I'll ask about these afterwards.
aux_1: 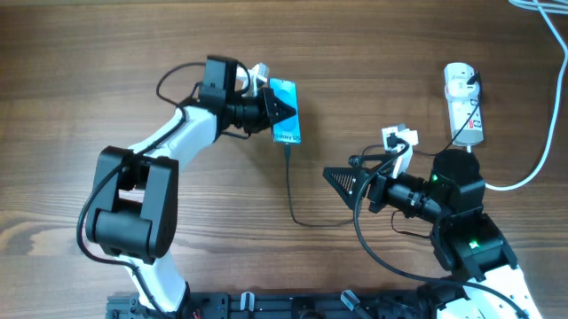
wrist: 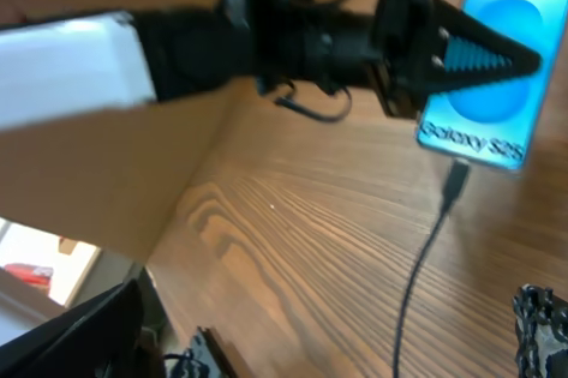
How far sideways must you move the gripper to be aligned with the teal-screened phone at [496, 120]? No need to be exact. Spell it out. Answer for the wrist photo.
One hundred four millimetres right
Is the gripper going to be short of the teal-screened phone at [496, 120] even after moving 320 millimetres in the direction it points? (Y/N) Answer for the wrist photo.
N
